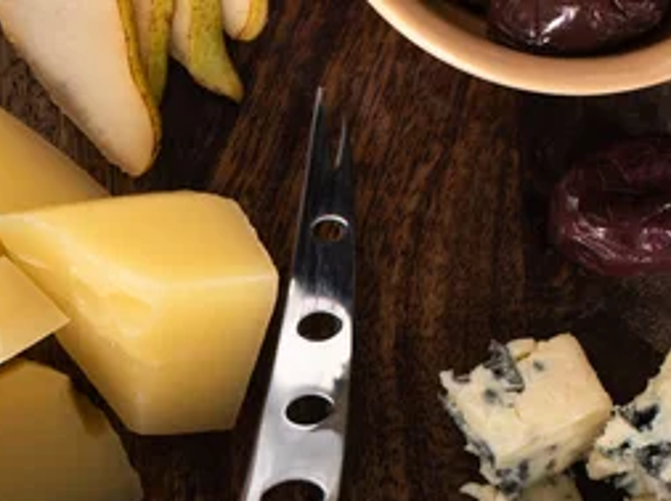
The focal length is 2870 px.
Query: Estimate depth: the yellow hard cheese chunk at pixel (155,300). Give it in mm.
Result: Maybe 428 mm.
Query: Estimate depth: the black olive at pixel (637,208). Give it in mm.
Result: Maybe 438 mm.
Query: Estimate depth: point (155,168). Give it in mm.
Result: Maybe 458 mm.
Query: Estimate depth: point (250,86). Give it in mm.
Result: Maybe 458 mm.
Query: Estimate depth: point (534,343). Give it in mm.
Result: Maybe 441 mm.
